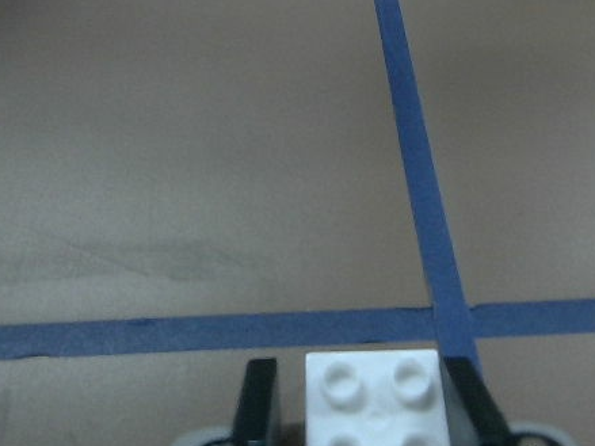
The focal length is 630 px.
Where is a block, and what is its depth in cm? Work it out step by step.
Position in the image: (377, 423)
Opposite edges: (306, 422), (446, 422)
Apparent size = 446 − 306 = 140 px
Actual size ≈ 3.1 cm
Depth = focal length × actual size / apparent size = 630 × 3.1 / 140 = 13.9 cm
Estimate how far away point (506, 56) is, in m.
0.24
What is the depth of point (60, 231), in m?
0.20
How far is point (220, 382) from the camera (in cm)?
16.8
